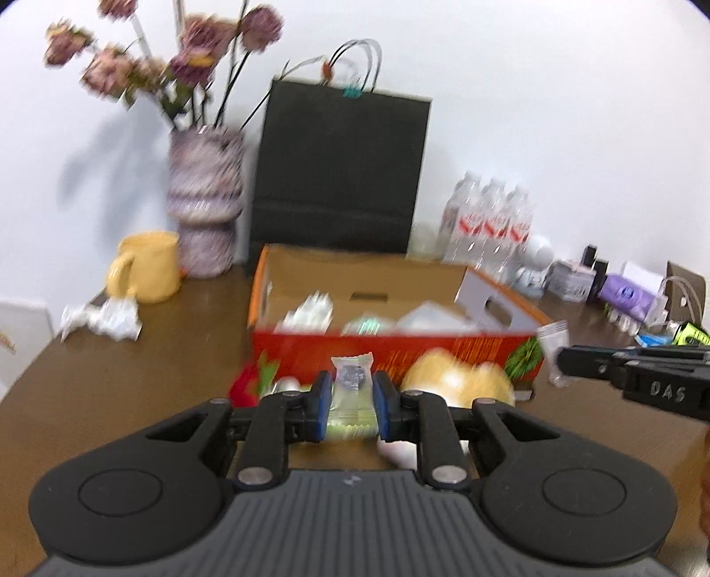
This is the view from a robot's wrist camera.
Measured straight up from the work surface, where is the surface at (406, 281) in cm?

3.6 cm

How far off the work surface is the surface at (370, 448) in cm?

0.0 cm

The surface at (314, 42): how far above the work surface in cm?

42.8 cm

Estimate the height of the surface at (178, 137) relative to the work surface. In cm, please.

22.7 cm

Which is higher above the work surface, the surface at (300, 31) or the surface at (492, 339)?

The surface at (300, 31)

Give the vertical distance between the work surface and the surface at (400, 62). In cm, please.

41.8 cm

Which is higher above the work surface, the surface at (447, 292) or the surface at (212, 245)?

The surface at (212, 245)

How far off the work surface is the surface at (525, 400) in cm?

0.0 cm

